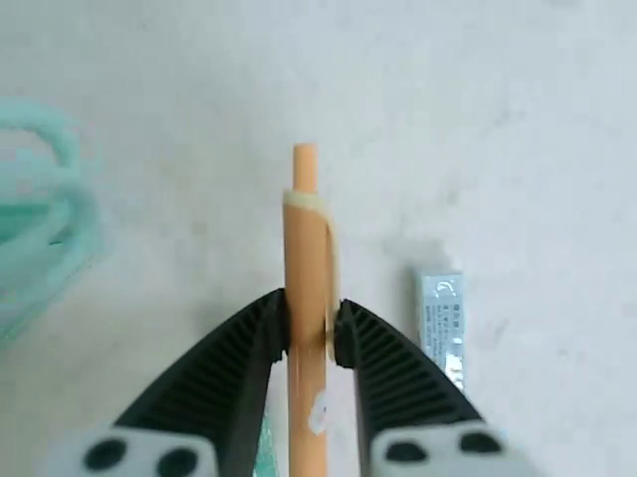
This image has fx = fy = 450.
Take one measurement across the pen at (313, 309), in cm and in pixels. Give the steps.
Actual size: about 1.4 cm
Edges: (288, 311), (335, 309)
Size in pixels = sqrt((335 - 288)^2 + (311 - 309)^2) = 47 px
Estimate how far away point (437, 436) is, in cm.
7.6
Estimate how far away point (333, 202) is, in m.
0.182
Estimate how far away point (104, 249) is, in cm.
18.2
